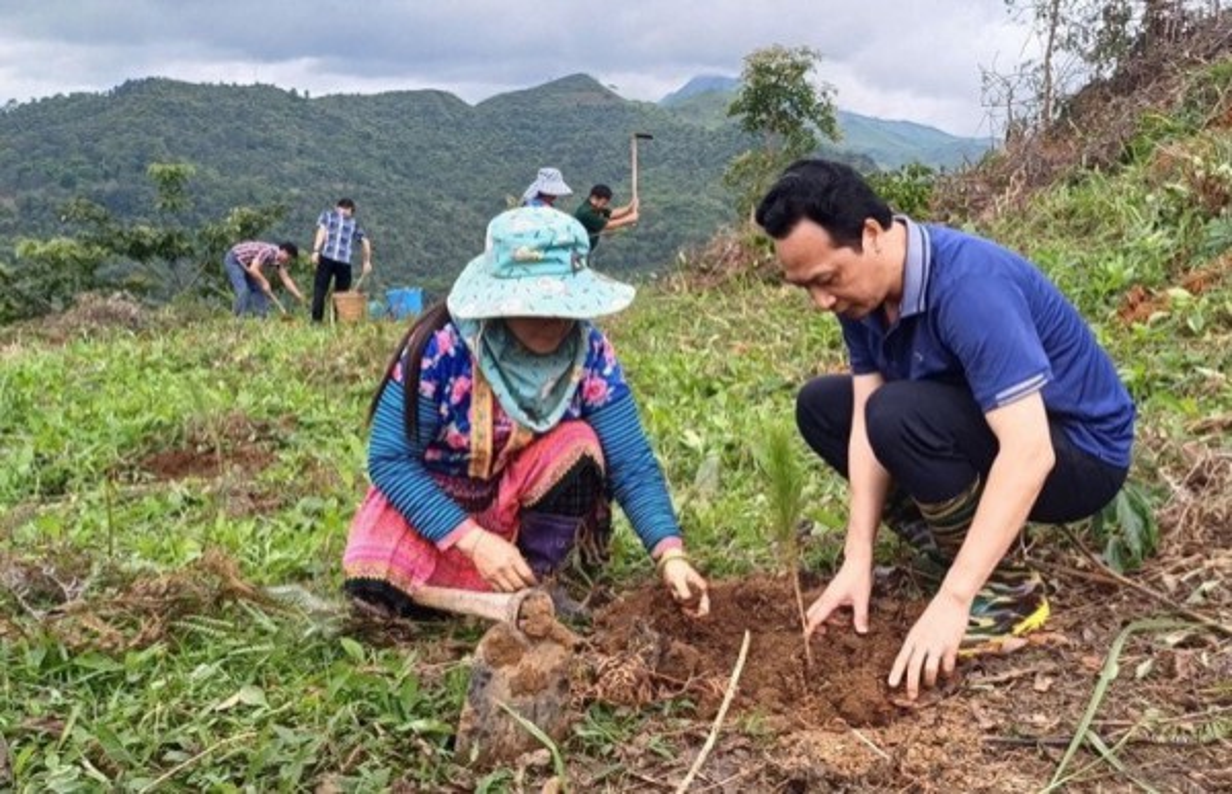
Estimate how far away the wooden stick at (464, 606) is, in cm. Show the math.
Edge pixels: (411, 593), (528, 597)
Real span ≈ 22.8 cm
Apparent span = √((528 - 411)² + (597 - 593)²) = 117 px
Focal length ≈ 1220 px
Distance = focal length · real span / apparent span = 1220 · 22.8 / 117 = 237.7 cm
